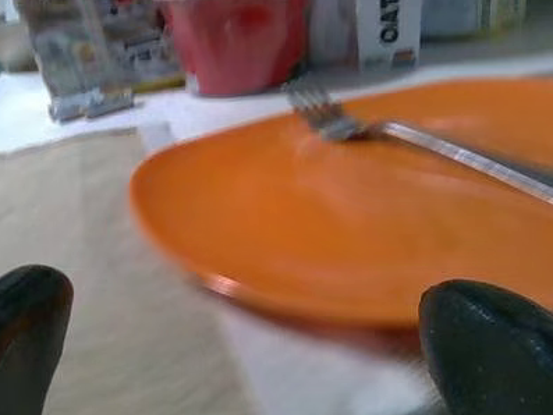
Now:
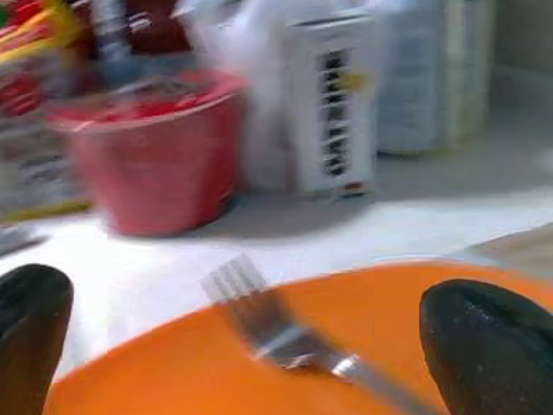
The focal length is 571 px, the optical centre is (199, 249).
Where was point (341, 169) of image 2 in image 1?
[395, 36]
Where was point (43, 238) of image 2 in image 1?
[141, 103]
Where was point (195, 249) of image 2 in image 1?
[271, 100]
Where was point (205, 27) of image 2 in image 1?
out of view
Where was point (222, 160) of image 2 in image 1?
[294, 29]
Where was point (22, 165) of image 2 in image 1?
[126, 45]
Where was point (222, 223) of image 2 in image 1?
[292, 85]
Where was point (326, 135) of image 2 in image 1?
[383, 5]
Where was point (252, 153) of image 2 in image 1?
[320, 26]
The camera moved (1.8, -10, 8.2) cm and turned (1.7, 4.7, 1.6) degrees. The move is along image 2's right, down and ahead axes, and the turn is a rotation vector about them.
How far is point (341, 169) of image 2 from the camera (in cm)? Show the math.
Match in image 1: (395, 36)
Lens distortion: small
With the camera's turn undone = (395, 36) rotated by (-1.7, -4.7, -1.6) degrees = (337, 55)
Shift in y = 55 - 169 = -114 px
Pixels from centre = 55 - 249 = -194 px
Depth = (focal length · move down - pixels from centre · move ahead) / shift = (571 · (-10) - (-194) · 8.2) / (-114) = (-5710 - (-1590.8)) / (-114) = -4119.2 / (-114) = 36.1 cm
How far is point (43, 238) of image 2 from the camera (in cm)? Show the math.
Match in image 1: (141, 103)
Lens distortion: small
With the camera's turn undone = (141, 103) rotated by (-1.7, -4.7, -1.6) degrees = (90, 122)
Shift in y = 122 - 238 = -116 px
Pixels from centre = 122 - 249 = -127 px
Depth = (focal length · move down - pixels from centre · move ahead) / shift = (571 · (-10) - (-127) · 8.2) / (-116) = (-5710 - (-1041.4)) / (-116) = -4668.6 / (-116) = 40.2 cm
